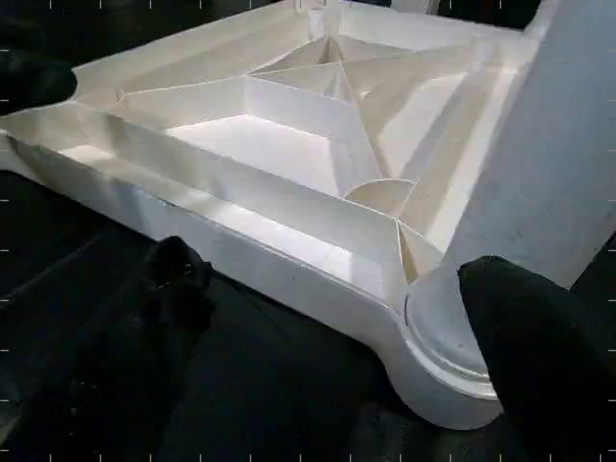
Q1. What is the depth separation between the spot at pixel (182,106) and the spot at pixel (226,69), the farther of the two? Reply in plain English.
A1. The spot at pixel (226,69) sits 8.3 cm further back.

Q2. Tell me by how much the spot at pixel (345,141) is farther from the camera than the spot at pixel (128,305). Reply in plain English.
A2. Close to 25.2 cm.

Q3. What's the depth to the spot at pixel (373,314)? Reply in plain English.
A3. 16.2 cm.

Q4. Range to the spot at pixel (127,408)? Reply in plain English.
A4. Somewhere near 6.4 cm.

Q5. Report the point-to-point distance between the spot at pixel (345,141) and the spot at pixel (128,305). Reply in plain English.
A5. Roughly 27.7 cm in a straight line.

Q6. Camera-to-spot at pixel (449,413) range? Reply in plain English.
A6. Maybe 16.6 cm.

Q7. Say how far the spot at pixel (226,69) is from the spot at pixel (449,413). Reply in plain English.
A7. The distance is about 38.6 cm.

